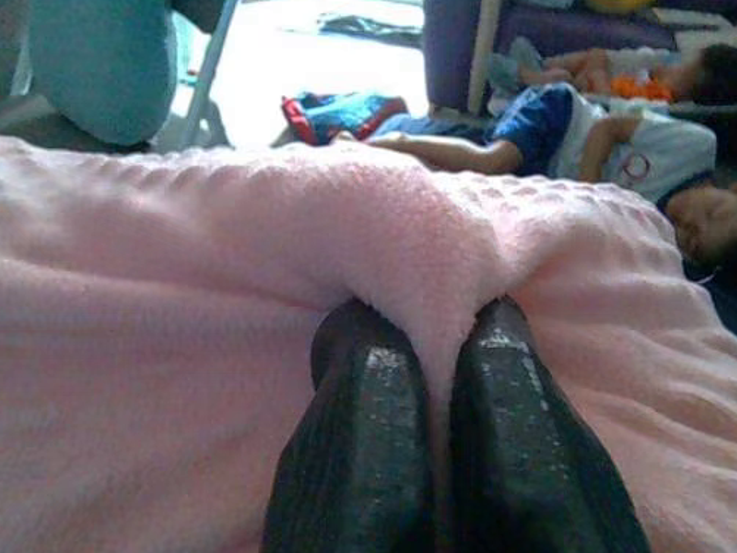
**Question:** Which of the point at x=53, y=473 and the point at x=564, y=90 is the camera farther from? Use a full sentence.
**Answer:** Between the point at x=53, y=473 and the point at x=564, y=90, the more distant from the lens is the point at x=564, y=90.

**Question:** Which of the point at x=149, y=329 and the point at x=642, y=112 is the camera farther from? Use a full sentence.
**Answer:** Between the point at x=149, y=329 and the point at x=642, y=112, the more distant from the lens is the point at x=642, y=112.

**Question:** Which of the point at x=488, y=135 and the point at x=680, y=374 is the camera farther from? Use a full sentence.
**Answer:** Between the point at x=488, y=135 and the point at x=680, y=374, the more distant from the lens is the point at x=488, y=135.

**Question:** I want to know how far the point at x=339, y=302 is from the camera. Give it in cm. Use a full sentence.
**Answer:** The point at x=339, y=302 appears at a camera distance of 9.2 cm.

